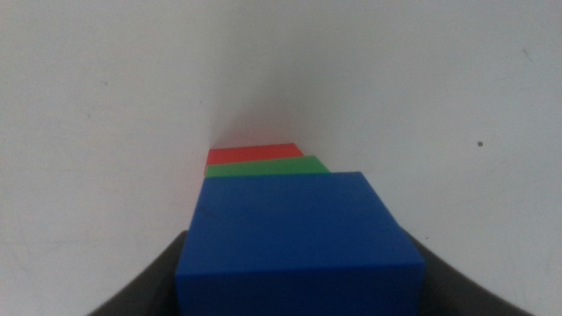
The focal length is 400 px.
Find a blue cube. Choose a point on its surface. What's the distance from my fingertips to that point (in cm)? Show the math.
Where the fingertips would meet: pixel (294, 261), depth ~ 11.9 cm
Blue cube: pixel (299, 237), depth ~ 10.7 cm
Ahead = object depth - fingertip depth = 10.7 - 11.9 = -1.2 cm
Right of the fingertips ~ 0.1 cm
Down from the fingertips ~ -1.0 cm
Straight-line distance = sqrt(ahead**2 + right**2 + down**2) = sqrt((-1.2)**2 + 0.1**2 + (-1.0)**2) = 1.6 cm
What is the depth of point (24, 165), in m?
0.22
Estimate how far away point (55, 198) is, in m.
0.23
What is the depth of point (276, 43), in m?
0.23
